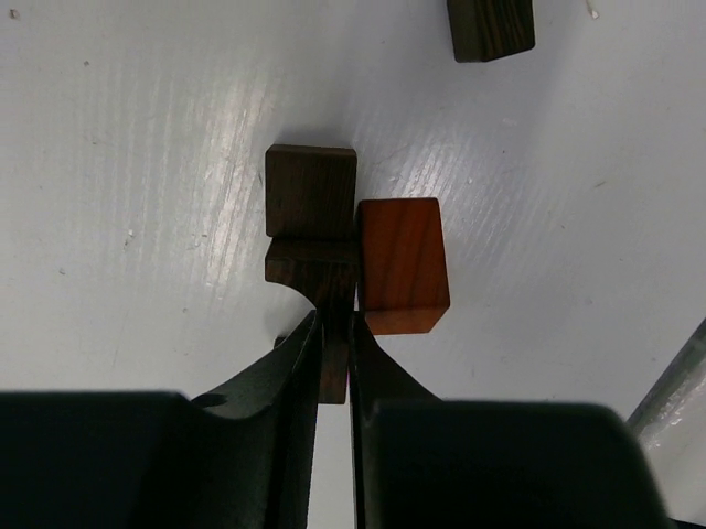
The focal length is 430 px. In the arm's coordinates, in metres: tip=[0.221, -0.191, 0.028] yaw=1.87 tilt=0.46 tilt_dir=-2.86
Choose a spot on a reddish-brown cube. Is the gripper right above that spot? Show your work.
Reddish-brown cube: pixel (402, 260)
Where the gripper would land: (334, 318)
Error right in the picture ≈ 0.023 m
Error up in the picture ≈ 0.018 m
Picture right, in the arm's axes = (cos(yaw), sin(yaw)) = (cos(1.87), sin(1.87)) = (-0.295, 0.956)
Picture up, in the arm's axes = (-sin(yaw), cos(yaw)) = (-0.956, -0.295)
Move = error right × picture right + error up × picture up = 0.023 × (-0.295, 0.956) + 0.018 × (-0.956, -0.295) = (-0.024, 0.017) m
Target = tip + move = (0.221, -0.191) + (-0.024, 0.017) = (0.197, -0.174) m
Distance to move = √((-0.024)² + 0.017²) = 0.029 m
Lined up (within 0.02 m)? 0.029 ≥ 0.02, so no
